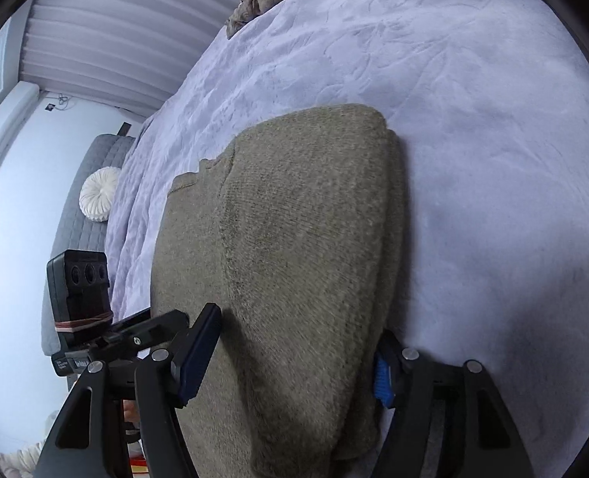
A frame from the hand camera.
Euclidean distance the round white cushion at (98, 195) to the point at (443, 352)	162.2 cm
the point at (301, 130) ↔ the point at (362, 246) distance	6.5 cm
foreground pick, the point at (443, 352) vs the round white cushion at (98, 195)	the point at (443, 352)
